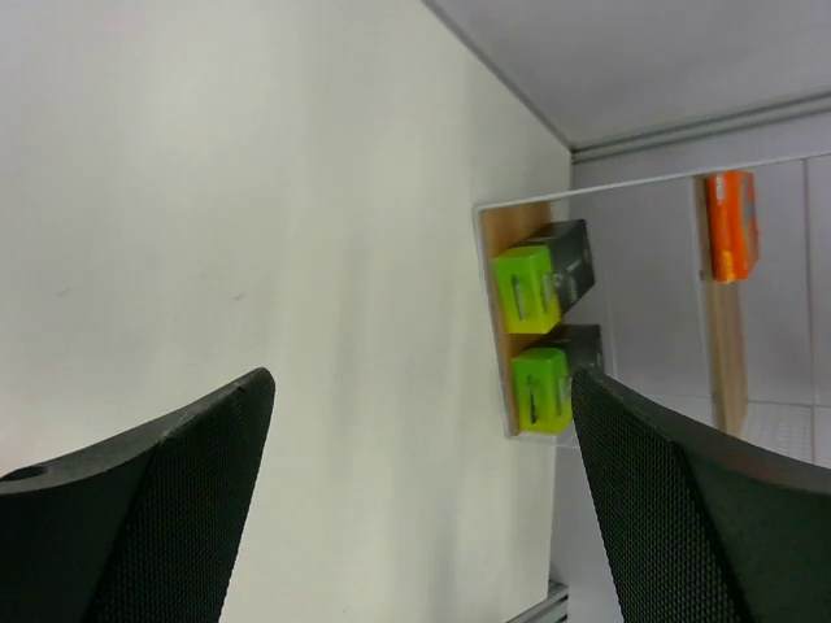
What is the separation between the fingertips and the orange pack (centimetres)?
42.9
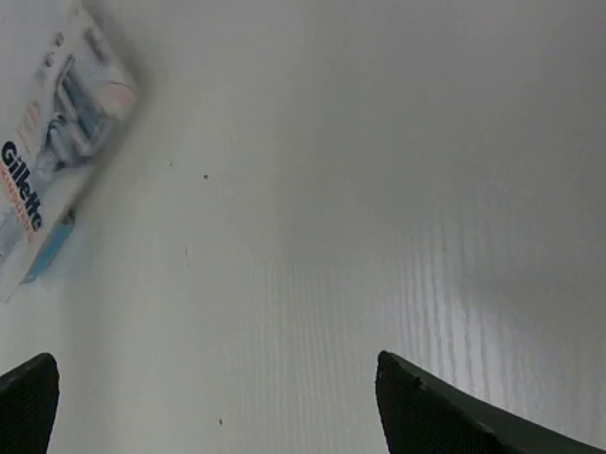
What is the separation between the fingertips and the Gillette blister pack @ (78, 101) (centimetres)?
26.1
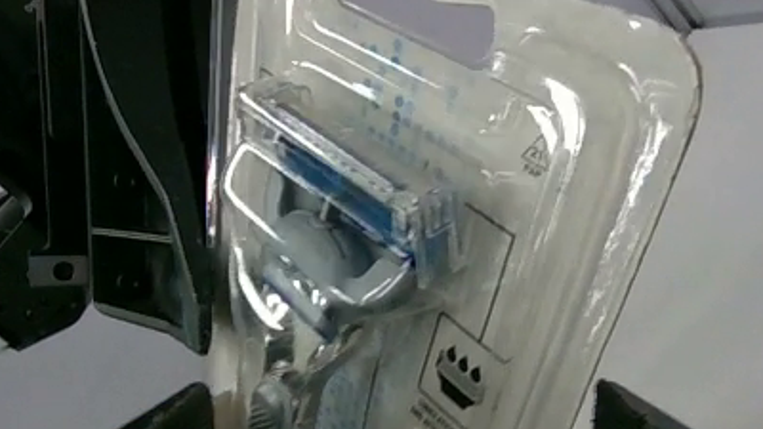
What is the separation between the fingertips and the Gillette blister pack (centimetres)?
4.3
